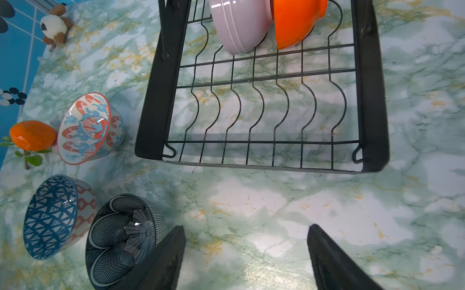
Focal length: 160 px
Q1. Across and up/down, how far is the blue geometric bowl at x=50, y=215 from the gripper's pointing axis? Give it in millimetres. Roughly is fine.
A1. The in-plane displacement from the gripper axis to the blue geometric bowl at x=50, y=215 amounts to 329 mm left and 142 mm down.

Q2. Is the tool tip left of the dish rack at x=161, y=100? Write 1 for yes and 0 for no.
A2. 0

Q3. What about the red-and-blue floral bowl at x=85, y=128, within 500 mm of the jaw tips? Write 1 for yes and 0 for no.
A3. 1

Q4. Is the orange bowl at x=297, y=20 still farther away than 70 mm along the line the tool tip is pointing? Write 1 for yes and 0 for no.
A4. 1

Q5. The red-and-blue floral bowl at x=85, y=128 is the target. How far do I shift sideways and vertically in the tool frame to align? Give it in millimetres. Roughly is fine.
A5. The in-plane displacement from the gripper axis to the red-and-blue floral bowl at x=85, y=128 amounts to 313 mm left and 33 mm down.

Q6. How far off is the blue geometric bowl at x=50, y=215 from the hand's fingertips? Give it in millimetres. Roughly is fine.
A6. Close to 381 mm.

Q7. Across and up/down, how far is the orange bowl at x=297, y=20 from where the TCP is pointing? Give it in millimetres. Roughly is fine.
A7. The offset is 63 mm right and 122 mm up.

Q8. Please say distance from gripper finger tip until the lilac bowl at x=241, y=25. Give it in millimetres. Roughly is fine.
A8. Close to 215 mm.

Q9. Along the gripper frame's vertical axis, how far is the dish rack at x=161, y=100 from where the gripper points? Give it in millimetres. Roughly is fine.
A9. The up/down move of the end effector in its own frame that lines it up with the dish rack at x=161, y=100 is 29 mm up.

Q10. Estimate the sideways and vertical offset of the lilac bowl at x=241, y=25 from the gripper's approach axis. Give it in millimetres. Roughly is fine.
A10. The in-plane displacement from the gripper axis to the lilac bowl at x=241, y=25 amounts to 2 mm left and 119 mm up.

